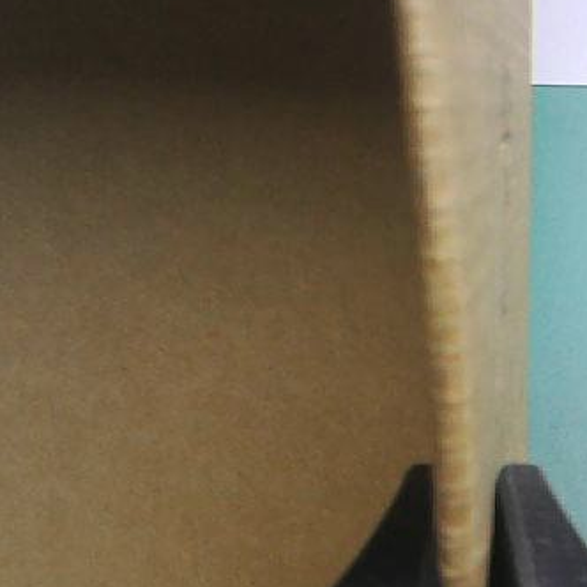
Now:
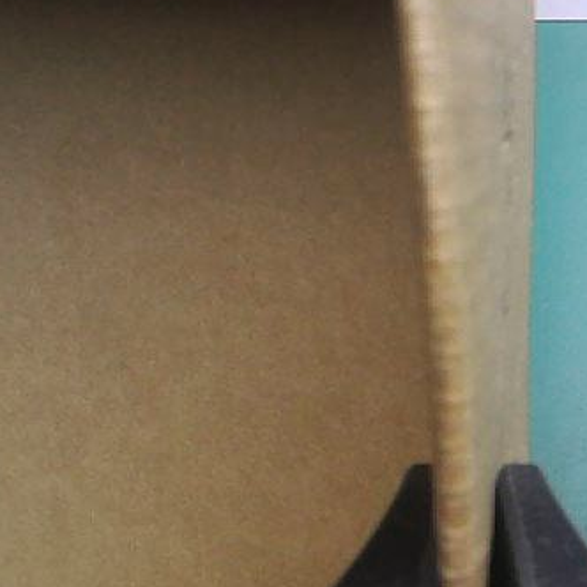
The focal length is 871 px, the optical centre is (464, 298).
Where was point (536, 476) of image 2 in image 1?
on the gripper
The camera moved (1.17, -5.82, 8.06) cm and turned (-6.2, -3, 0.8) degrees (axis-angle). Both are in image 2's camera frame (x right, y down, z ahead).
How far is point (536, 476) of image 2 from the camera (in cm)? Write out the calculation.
Match in image 1: it moves with the camera, so can't triangulate
Depth ≈ 11.5 cm
